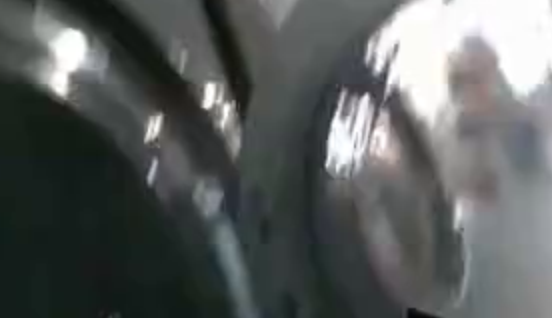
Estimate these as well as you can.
the spot at [151, 65] z distance from camera: 0.553 meters
depth reading for the spot at [121, 27]: 0.528 meters
3D dist the spot at [151, 65] to the spot at [79, 41]: 0.069 meters
straight-line distance the spot at [207, 107] to the spot at [121, 27]: 0.103 meters
line length the spot at [73, 109] to the spot at [211, 115]: 0.152 meters
deeper of the spot at [211, 115] and the spot at [79, 41]: the spot at [211, 115]
distant one of the spot at [207, 107], the spot at [73, 109]: the spot at [207, 107]
